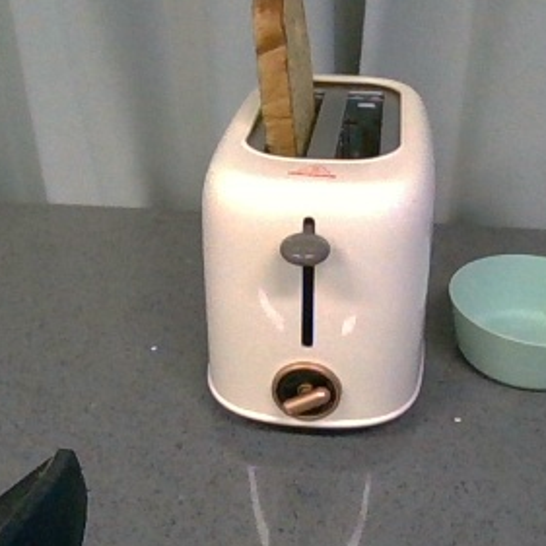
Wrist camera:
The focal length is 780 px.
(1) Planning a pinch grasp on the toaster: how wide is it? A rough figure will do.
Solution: 5 in.
